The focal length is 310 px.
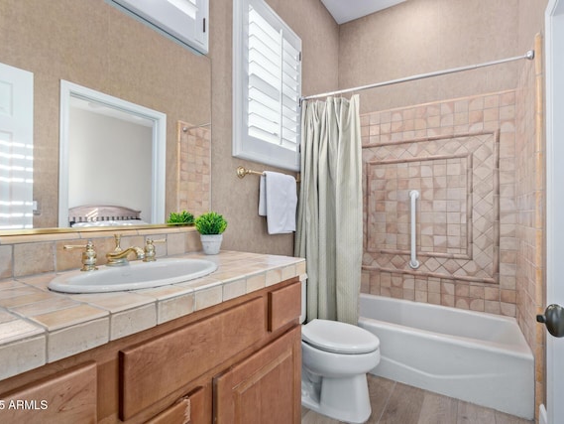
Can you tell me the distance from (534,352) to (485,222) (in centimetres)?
98

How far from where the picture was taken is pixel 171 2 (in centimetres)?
142

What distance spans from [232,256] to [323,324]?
88 centimetres

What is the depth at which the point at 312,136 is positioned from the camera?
2.29 m

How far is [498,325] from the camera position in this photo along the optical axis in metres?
2.16

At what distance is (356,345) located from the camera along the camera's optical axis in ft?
5.31

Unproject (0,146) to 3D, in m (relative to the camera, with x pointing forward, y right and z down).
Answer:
(0.96, -0.84, -0.20)

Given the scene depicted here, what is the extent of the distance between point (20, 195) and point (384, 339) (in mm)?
2037

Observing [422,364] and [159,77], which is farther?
[422,364]

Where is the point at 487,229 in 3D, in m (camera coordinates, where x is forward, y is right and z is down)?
(2.29, 1.56, 0.14)

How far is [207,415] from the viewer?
85 cm

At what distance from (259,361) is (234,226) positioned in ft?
2.95

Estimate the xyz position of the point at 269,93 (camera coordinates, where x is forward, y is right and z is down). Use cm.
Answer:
(201, -8, -77)

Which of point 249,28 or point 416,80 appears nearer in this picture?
point 249,28

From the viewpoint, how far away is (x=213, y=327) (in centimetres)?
85

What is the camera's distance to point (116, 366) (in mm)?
643

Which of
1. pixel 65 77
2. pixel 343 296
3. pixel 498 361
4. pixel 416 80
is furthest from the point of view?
pixel 416 80

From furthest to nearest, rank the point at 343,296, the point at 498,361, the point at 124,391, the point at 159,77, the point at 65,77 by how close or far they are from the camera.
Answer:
1. the point at 343,296
2. the point at 498,361
3. the point at 159,77
4. the point at 65,77
5. the point at 124,391

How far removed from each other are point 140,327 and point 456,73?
2.82 metres

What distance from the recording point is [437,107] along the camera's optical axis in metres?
2.48

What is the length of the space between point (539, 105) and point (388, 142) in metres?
1.25

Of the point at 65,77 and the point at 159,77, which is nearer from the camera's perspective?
the point at 65,77

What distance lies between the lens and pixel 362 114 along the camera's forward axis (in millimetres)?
2850
